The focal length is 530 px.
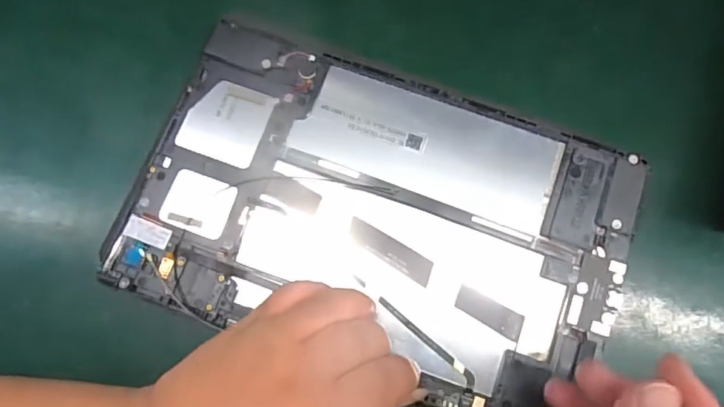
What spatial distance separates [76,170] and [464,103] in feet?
0.719

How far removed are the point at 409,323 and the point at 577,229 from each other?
96mm

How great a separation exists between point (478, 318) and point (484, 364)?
0.070 feet

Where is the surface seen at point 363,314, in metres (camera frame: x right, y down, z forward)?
(0.001, 0.048, 0.231)

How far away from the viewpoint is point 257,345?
213mm

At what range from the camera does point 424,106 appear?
0.277 meters

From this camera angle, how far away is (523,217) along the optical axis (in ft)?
0.875

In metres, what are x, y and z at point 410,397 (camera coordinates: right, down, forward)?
(0.021, 0.084, 0.231)

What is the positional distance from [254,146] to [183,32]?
0.102 meters

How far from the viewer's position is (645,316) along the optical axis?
0.915 feet

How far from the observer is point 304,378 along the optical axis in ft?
0.656

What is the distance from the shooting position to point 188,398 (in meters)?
0.204

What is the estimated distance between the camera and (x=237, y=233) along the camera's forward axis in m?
0.265

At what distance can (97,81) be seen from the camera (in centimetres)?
31.4

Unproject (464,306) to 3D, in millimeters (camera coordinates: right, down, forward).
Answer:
(49, 50, 255)

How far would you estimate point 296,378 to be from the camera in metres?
0.200

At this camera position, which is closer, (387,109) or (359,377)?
(359,377)

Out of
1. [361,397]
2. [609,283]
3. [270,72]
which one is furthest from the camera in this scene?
[270,72]

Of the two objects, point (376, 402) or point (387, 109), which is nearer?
point (376, 402)

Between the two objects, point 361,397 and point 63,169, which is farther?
point 63,169

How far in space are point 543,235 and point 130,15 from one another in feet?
0.896

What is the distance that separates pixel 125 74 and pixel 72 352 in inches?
6.26

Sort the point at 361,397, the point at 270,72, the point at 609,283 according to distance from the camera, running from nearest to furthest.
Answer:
the point at 361,397 → the point at 609,283 → the point at 270,72
